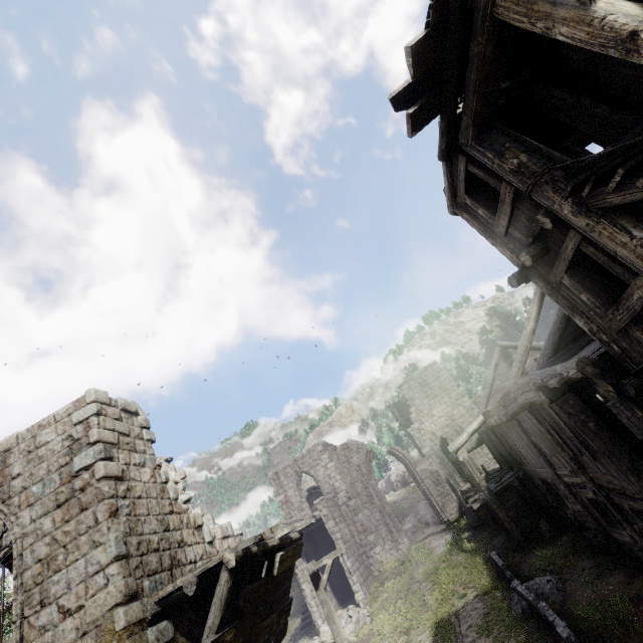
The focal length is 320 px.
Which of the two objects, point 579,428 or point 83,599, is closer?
point 83,599

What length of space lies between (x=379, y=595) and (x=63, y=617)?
66.6ft

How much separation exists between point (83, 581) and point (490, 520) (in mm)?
21818

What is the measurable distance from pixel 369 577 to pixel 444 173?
26.8 metres

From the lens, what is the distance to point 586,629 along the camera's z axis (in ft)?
28.6

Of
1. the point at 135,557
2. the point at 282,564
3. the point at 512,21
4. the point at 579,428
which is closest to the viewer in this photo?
the point at 512,21

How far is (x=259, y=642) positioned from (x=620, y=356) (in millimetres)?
10239

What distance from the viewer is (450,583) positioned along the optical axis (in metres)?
15.1

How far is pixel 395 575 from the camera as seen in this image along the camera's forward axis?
21922mm

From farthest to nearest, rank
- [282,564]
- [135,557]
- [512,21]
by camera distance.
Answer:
[282,564] > [135,557] > [512,21]

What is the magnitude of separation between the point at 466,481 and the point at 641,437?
83.5 ft

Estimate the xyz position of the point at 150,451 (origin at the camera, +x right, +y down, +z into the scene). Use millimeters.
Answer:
(-4908, 3728, 9211)

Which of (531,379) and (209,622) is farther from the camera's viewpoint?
(531,379)

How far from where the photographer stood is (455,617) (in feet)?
42.3

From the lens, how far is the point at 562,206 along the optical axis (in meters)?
5.23

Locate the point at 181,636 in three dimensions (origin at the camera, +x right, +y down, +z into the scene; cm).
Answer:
(-294, 660, 673)

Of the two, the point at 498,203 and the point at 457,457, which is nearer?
the point at 498,203

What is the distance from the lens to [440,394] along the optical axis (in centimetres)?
2928

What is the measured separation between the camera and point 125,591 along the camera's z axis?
19.9 feet

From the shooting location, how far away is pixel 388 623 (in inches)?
619

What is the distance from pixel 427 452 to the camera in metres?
27.5

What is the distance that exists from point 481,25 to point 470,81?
80 centimetres

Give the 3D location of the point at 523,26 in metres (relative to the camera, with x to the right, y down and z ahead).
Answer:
(2.66, -3.87, 4.22)
